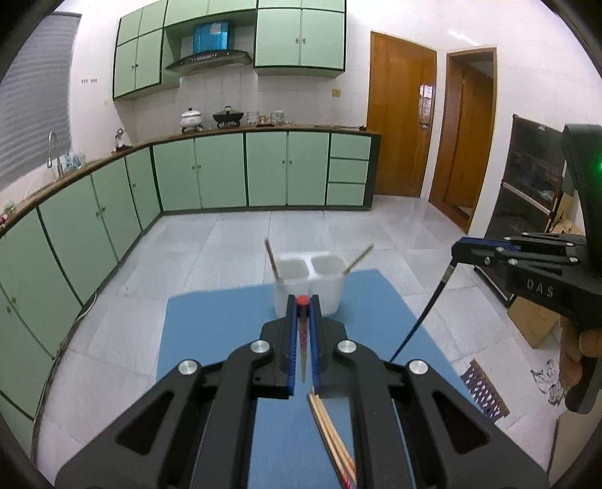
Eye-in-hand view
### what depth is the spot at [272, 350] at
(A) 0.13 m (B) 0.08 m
B

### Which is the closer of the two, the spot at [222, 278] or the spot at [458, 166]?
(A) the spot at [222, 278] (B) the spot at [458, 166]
A

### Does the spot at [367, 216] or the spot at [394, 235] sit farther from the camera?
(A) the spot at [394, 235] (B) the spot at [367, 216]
B

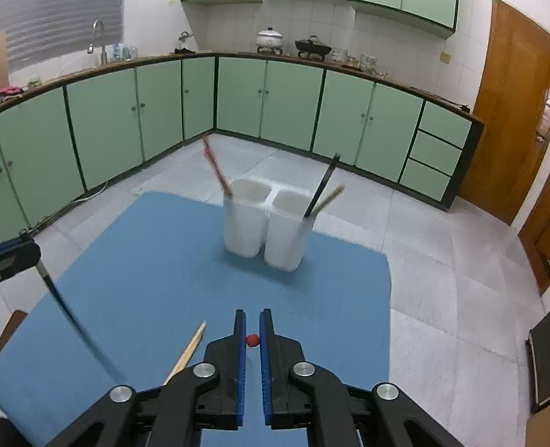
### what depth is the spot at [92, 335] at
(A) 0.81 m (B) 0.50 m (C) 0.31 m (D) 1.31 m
C

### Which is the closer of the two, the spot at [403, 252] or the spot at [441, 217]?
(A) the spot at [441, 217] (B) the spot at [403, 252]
B

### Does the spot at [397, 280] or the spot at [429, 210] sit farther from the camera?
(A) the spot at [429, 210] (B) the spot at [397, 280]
A

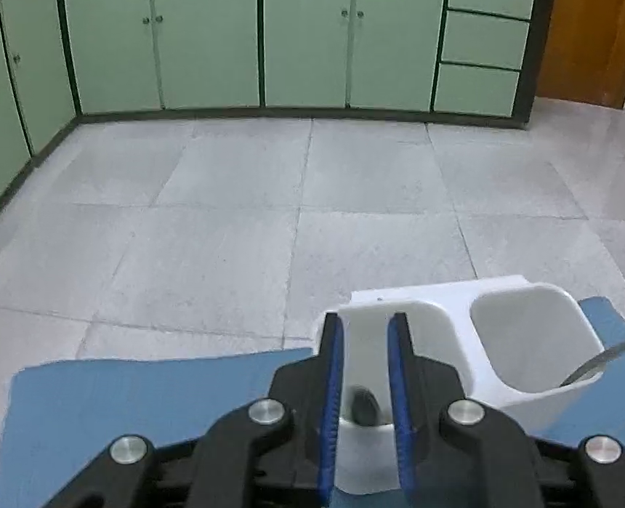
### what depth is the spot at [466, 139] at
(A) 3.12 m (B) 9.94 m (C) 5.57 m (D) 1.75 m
D

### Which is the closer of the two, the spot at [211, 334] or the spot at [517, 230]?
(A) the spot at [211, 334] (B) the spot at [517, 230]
A

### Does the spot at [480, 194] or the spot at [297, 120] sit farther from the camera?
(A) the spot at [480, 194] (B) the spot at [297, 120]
B

